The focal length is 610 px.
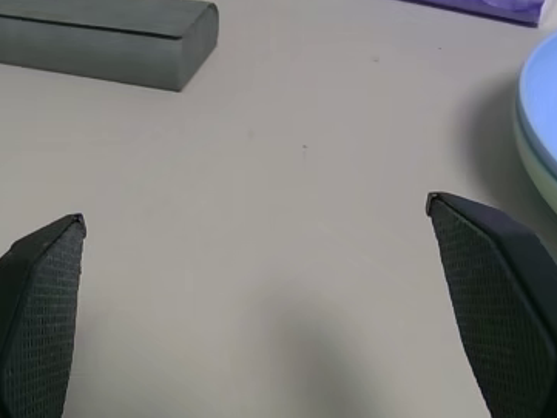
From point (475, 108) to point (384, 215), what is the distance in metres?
0.095

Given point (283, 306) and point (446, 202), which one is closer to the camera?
point (446, 202)

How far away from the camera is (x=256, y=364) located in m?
0.188

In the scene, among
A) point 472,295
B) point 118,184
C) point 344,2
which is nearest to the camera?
point 472,295

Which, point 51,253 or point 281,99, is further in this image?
point 281,99

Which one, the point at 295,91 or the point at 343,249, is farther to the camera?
the point at 295,91

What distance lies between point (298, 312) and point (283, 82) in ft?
0.487

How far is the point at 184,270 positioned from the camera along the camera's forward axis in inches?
8.40

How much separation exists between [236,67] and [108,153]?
0.097 meters

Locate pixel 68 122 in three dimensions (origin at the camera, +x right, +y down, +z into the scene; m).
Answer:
(-0.099, -0.041, 0.277)

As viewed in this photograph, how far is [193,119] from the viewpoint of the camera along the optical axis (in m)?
0.284

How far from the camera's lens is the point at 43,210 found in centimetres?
23.2

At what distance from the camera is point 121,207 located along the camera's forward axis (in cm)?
23.5

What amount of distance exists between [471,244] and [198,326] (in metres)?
0.107

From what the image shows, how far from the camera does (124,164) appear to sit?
25.6 cm

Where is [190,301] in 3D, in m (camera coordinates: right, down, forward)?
(-0.030, 0.031, 0.204)

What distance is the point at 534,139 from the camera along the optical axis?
0.233 metres

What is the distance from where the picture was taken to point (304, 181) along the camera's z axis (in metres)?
0.256

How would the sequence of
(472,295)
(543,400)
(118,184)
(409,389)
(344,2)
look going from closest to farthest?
(543,400), (472,295), (409,389), (118,184), (344,2)

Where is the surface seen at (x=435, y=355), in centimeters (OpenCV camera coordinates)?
(4.9, 4.6, 19.7)

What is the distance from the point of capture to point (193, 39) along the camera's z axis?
0.972 ft

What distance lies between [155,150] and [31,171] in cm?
5.4

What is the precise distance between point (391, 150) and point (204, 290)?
115mm
